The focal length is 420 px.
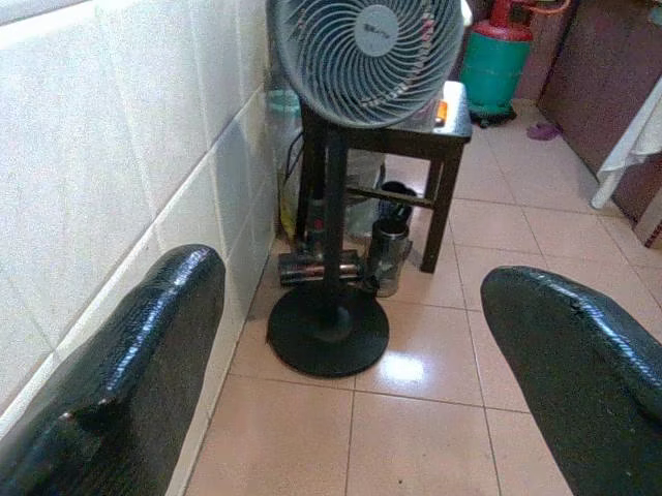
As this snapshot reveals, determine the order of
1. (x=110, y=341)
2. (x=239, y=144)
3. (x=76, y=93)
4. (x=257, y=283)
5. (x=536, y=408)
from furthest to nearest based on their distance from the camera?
(x=257, y=283)
(x=239, y=144)
(x=76, y=93)
(x=536, y=408)
(x=110, y=341)

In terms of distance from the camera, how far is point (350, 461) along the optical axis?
78.9 cm

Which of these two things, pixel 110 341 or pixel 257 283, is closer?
pixel 110 341

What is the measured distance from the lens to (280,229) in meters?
1.233

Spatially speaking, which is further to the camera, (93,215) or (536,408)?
(93,215)

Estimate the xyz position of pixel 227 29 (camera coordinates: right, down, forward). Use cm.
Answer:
(-16.7, -32.9, 64.0)

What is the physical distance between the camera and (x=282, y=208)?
3.884ft

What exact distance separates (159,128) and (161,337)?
1.520 feet

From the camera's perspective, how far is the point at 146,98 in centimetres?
43.7

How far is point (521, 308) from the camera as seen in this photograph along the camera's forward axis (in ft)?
0.291

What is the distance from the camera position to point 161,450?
6.9cm

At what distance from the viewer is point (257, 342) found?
3.106 feet

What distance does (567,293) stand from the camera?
76 mm

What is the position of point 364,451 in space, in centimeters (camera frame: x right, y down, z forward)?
(5.3, 39.2, 80.3)

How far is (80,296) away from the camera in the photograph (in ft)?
1.205

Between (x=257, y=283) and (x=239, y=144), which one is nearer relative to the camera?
(x=239, y=144)

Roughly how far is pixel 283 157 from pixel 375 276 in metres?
0.380

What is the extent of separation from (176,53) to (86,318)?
31.6 cm

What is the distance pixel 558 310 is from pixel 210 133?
61.8cm

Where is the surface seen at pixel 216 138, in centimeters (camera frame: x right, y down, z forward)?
(-18.4, -16.4, 64.9)

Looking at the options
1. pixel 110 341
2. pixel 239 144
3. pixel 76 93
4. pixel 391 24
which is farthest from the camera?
pixel 239 144

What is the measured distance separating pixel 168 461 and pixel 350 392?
85.5 centimetres

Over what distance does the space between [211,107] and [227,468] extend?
62.4cm
